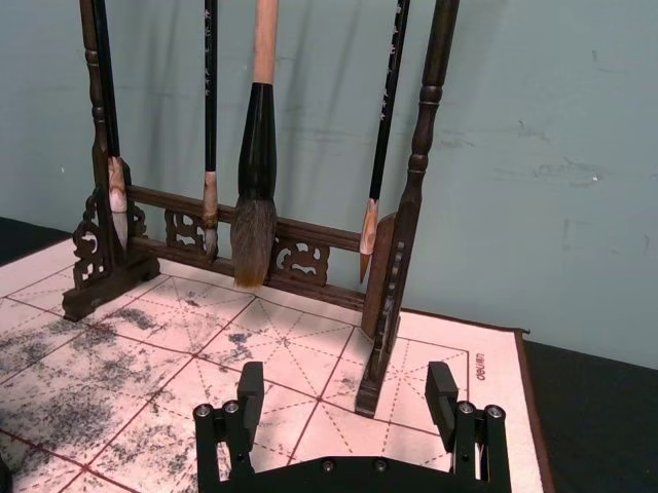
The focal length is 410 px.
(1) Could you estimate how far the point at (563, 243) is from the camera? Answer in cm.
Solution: roughly 35.3 centimeters
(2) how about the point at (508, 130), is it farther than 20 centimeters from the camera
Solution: yes
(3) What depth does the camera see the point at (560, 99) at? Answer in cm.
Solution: roughly 31.8 centimeters
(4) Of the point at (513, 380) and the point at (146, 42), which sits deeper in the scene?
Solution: the point at (146, 42)
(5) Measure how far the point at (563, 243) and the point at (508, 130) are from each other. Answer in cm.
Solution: roughly 11.2 centimeters
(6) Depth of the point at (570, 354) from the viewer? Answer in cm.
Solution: roughly 34.9 centimeters
